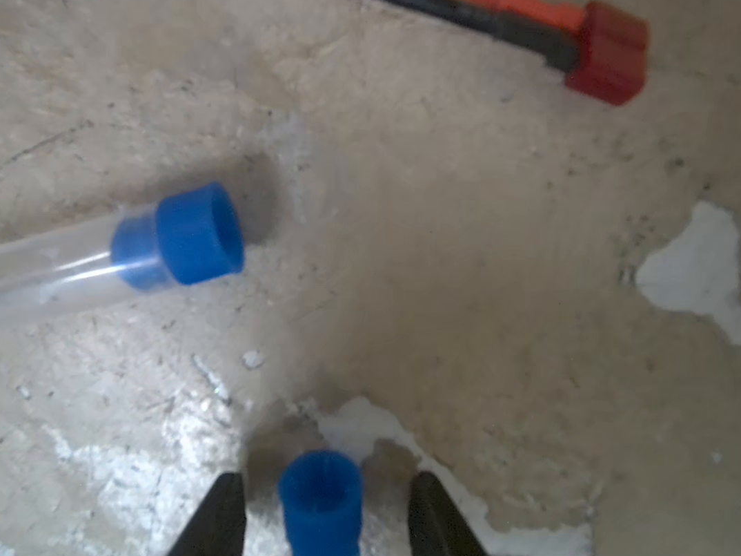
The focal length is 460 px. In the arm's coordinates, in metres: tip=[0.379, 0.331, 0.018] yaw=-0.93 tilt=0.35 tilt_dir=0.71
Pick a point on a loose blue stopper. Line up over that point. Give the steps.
Loose blue stopper: pixel (320, 516)
Spot straight below the gripper: (326, 502)
Offset right in the image: about -0.001 m
Offset up in the image: about 0.004 m
Image right, in the arm's axes = (cos(yaw), sin(yaw)) = (cos(-0.93), sin(-0.93)) = (0.598, -0.802)
Image up, in the arm's axes = (-sin(yaw), cos(yaw)) = (0.802, 0.598)
Move = offset right * image right + offset up * image up = -0.001 * (0.598, -0.802) + 0.004 * (0.802, 0.598) = (0.003, 0.003) m
New position = tip + move = (0.379, 0.331) + (0.003, 0.003) = (0.382, 0.334) m
Distance to move = sqrt(0.003^2 + 0.003^2) = 0.004 m
Already lined up (within 0.02 m)? 0.004 < 0.02, so yes
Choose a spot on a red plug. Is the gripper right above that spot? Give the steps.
Red plug: pixel (606, 54)
Spot straight below the gripper: (326, 502)
Offset right in the image: about 0.045 m
Offset up in the image: about 0.080 m
Image right, in the arm's axes = (cos(yaw), sin(yaw)) = (cos(-0.93), sin(-0.93)) = (0.598, -0.802)
Image up, in the arm's axes = (-sin(yaw), cos(yaw)) = (0.802, 0.598)
Move = offset right * image right + offset up * image up = 0.045 * (0.598, -0.802) + 0.080 * (0.802, 0.598) = (0.091, 0.012) m
New position = tip + move = (0.379, 0.331) + (0.091, 0.012) = (0.470, 0.343) m
Distance to move = sqrt(0.091^2 + 0.012^2) = 0.092 m
Lined up (within 0.02 m)? 0.092 >= 0.02, so no
